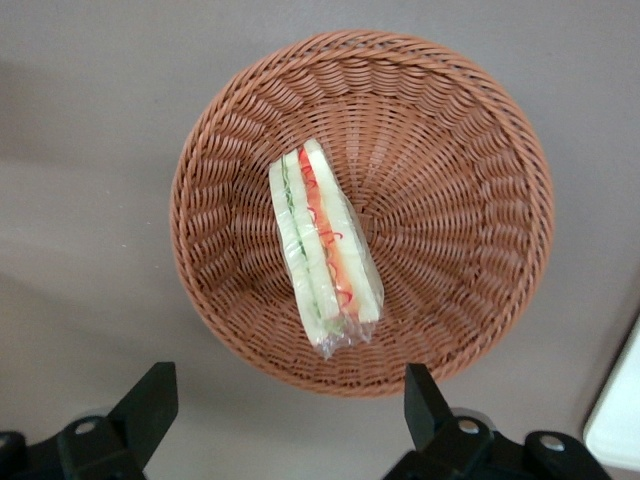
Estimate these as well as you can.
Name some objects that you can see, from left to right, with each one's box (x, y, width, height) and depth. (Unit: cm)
brown wicker basket: [170, 31, 383, 366], 32.2 cm
wrapped sandwich: [269, 139, 114, 219], 24.8 cm
white plastic object: [584, 318, 56, 153], 40.0 cm

